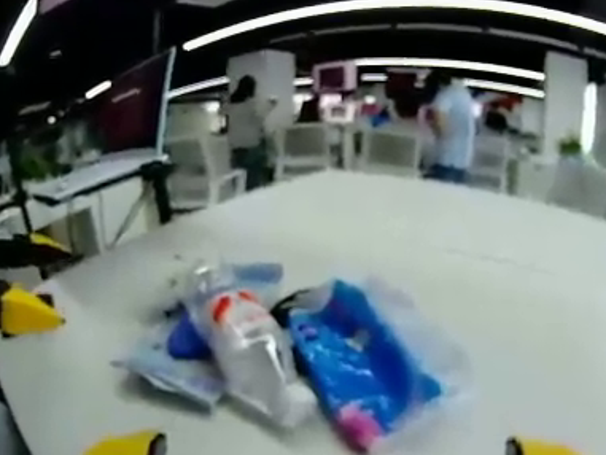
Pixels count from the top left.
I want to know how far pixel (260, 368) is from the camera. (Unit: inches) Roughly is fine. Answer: about 9 inches
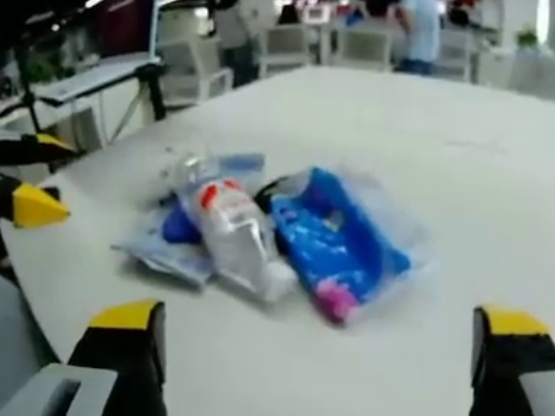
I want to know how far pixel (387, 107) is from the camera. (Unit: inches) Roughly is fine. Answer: about 25 inches
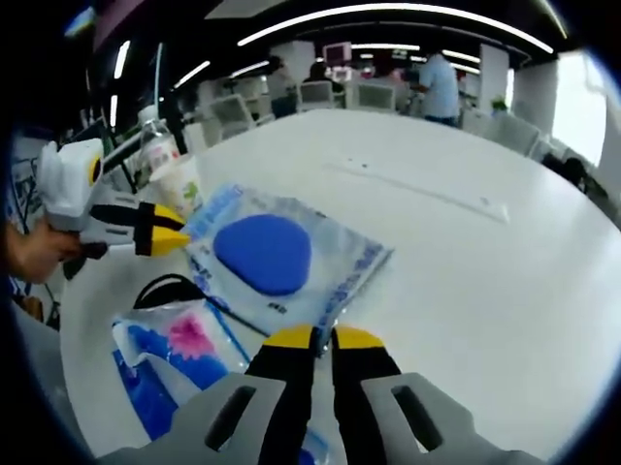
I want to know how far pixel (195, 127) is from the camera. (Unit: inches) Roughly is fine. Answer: about 56 inches
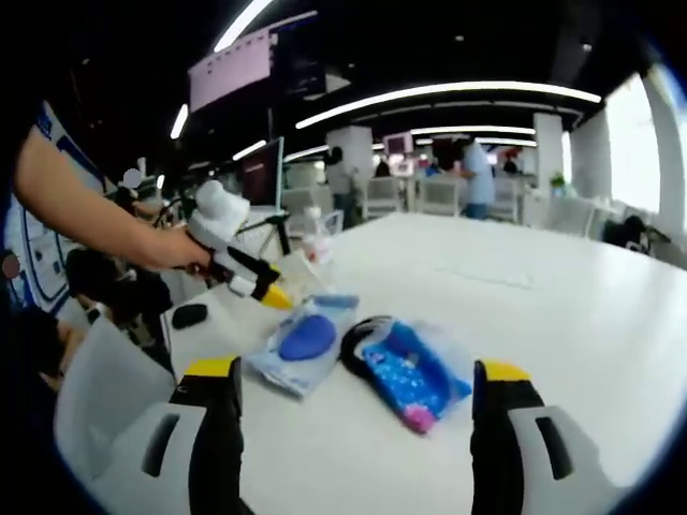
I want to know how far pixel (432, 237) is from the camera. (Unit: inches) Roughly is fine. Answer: about 30 inches
